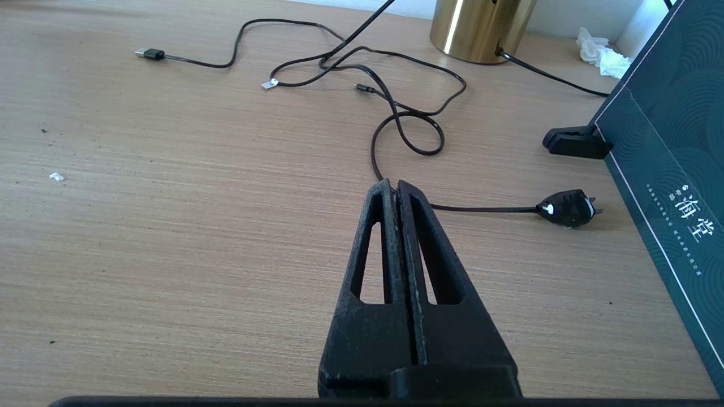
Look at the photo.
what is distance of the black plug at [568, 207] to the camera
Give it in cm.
Approximately 29.9 cm.
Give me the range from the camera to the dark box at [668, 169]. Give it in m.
Roughly 0.291 m.
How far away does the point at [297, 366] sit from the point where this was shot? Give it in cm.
It's 21.9 cm away.
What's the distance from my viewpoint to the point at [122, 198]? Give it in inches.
Estimated at 11.3 in.
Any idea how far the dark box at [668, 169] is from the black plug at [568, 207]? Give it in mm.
That's roughly 82 mm.
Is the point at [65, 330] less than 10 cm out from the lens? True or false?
false
